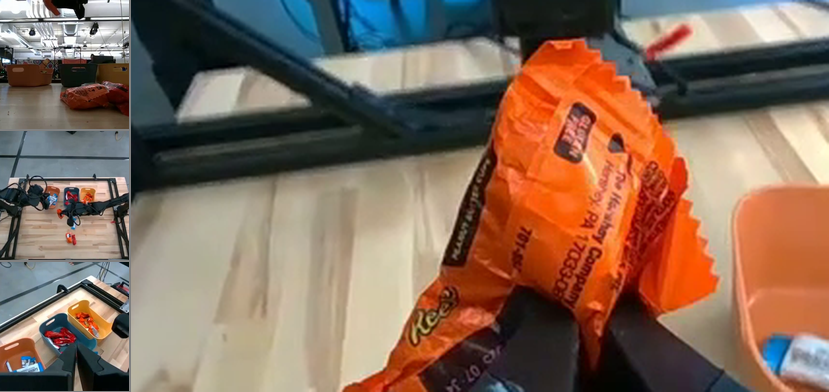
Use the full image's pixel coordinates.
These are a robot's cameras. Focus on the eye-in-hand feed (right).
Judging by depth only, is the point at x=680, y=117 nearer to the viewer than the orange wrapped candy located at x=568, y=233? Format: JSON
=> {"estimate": false}
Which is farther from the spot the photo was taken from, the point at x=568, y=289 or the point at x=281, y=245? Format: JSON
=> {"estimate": "point at x=281, y=245"}
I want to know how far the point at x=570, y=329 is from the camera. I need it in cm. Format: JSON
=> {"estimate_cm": 8.7}
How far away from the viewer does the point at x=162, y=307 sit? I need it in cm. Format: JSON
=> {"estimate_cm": 44.6}
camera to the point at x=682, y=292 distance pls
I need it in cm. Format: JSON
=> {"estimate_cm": 10.9}
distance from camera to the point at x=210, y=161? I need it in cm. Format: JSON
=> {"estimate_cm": 54.5}
